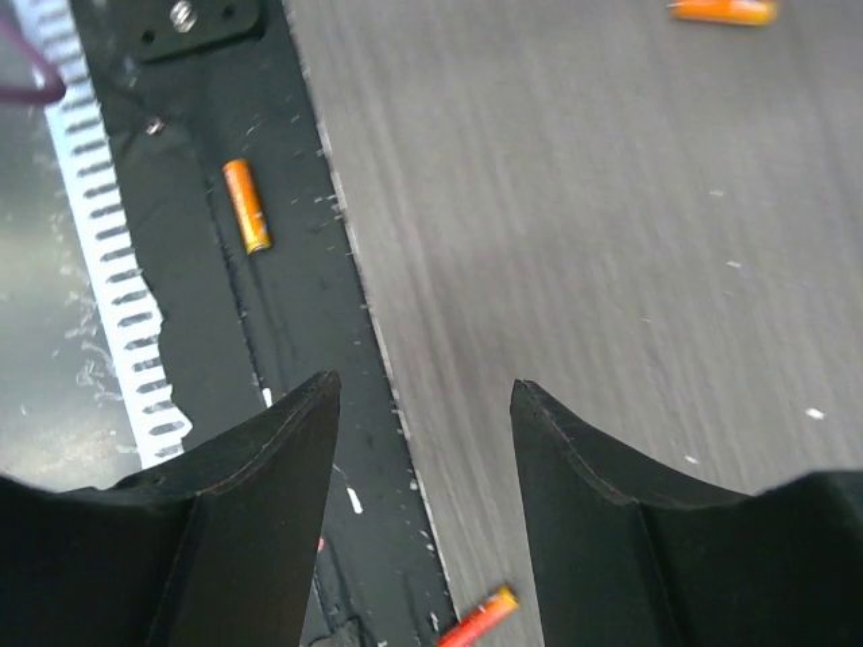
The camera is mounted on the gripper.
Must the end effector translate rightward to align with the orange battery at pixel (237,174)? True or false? false
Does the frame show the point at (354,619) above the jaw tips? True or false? False.
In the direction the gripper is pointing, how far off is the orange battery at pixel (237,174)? To be level with the orange battery at pixel (237,174), the gripper must still advance 12.9 cm.
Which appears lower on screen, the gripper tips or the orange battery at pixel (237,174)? The gripper tips are lower in the image.
